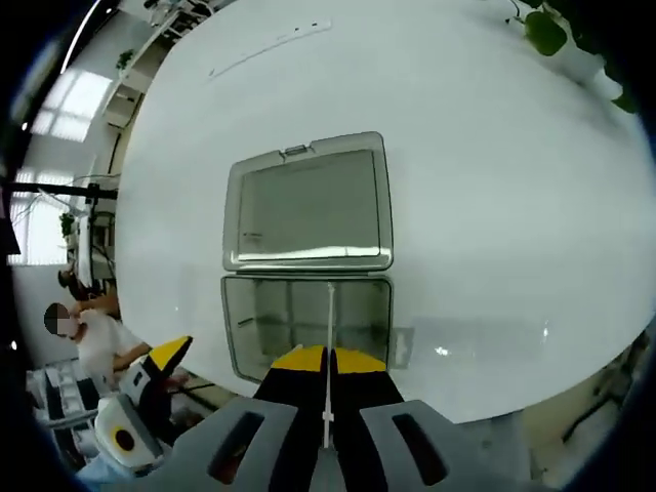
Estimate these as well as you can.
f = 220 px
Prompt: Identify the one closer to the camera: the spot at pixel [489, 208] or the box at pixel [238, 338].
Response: The spot at pixel [489, 208].

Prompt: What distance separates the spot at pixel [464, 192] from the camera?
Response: ~165 mm.

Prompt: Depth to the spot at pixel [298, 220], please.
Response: ~188 mm.

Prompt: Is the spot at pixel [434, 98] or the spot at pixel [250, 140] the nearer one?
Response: The spot at pixel [434, 98].

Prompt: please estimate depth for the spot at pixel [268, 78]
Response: ~235 mm.

